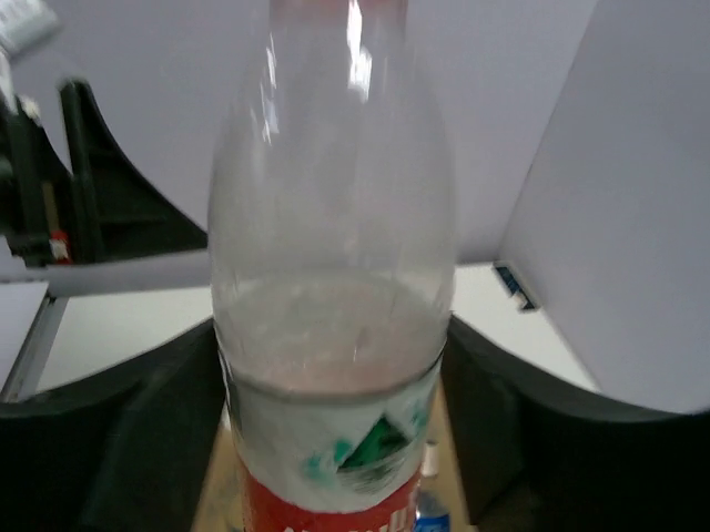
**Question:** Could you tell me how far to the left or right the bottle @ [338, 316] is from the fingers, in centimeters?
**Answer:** I'd say 0.2cm to the right.

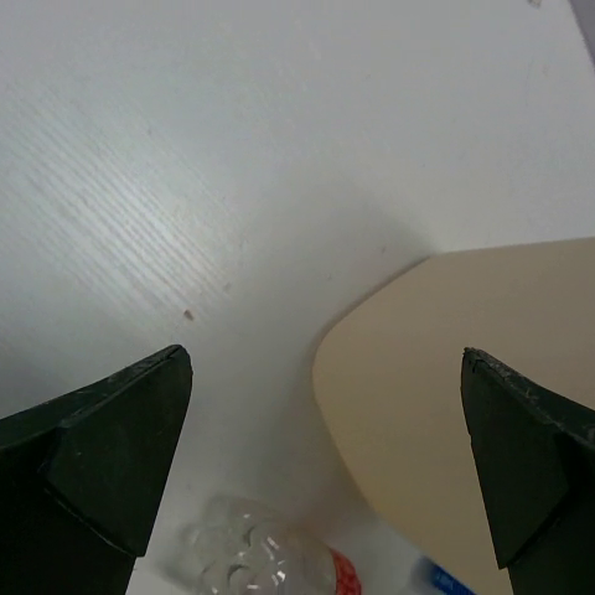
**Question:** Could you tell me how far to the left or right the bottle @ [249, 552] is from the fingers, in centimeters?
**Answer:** I'd say 4.5cm to the left.

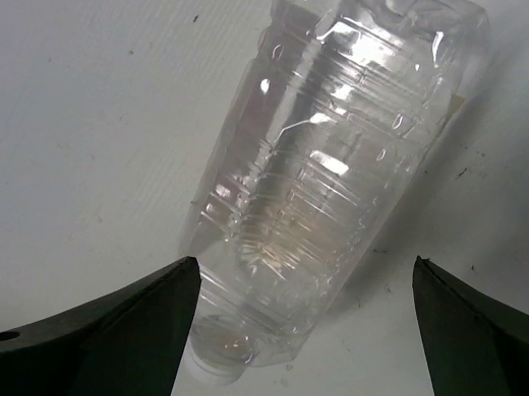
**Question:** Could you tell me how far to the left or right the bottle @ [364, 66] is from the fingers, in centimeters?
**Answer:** I'd say 2.8cm to the right.

